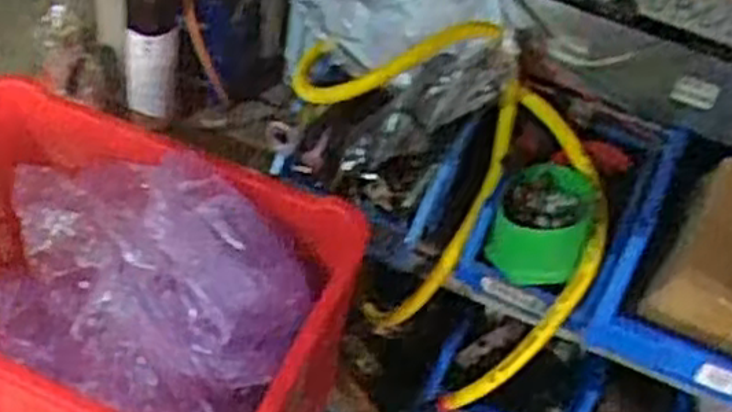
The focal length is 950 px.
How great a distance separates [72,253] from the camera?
104.9 cm

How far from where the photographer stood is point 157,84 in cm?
120.3

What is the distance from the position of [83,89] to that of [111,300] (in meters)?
0.338

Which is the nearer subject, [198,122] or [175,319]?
[175,319]

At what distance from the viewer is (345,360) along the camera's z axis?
4.735 feet

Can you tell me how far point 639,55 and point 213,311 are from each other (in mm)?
533

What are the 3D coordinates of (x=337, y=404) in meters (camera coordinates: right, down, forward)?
(-0.045, 0.309, 1.471)

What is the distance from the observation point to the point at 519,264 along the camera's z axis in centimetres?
108.3

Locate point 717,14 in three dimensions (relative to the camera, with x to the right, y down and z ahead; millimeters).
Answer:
(290, -158, 851)

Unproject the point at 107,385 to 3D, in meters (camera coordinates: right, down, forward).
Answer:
(-0.281, 0.195, 1.006)

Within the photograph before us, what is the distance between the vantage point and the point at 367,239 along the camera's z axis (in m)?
1.108

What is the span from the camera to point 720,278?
104.8 cm

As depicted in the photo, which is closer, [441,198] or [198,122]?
[441,198]

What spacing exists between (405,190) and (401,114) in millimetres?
104

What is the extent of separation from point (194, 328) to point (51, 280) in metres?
0.179

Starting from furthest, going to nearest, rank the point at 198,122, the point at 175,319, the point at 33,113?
the point at 198,122, the point at 33,113, the point at 175,319

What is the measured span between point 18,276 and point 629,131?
720mm

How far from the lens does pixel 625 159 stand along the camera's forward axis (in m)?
1.113

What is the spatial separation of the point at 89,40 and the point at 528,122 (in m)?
0.573

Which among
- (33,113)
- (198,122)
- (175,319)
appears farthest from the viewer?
(198,122)

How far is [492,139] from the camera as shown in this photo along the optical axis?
1.154 m

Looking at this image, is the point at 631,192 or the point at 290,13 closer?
the point at 631,192

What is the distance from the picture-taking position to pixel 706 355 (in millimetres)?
1030
